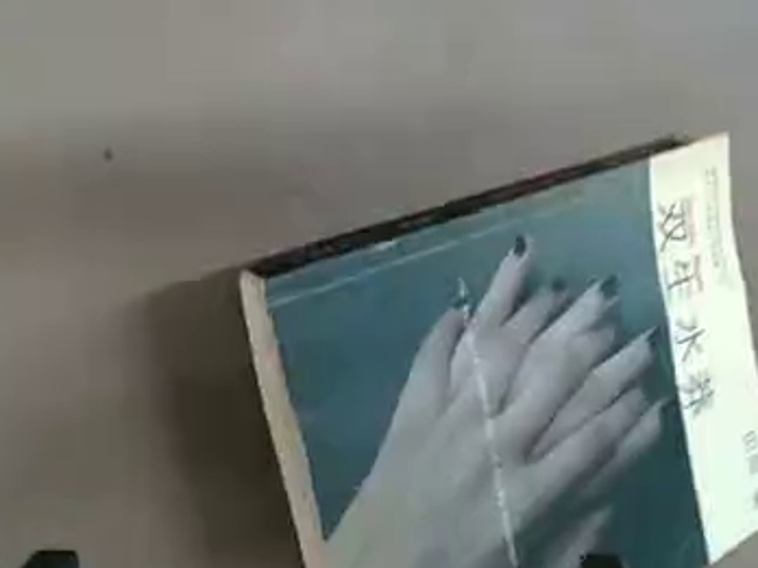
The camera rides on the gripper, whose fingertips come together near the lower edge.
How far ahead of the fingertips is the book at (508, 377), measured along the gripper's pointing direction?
Looking down the gripper's axis, the fingertips are behind the book at (508, 377) by 4.6 inches.
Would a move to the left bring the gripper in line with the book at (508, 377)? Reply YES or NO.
NO
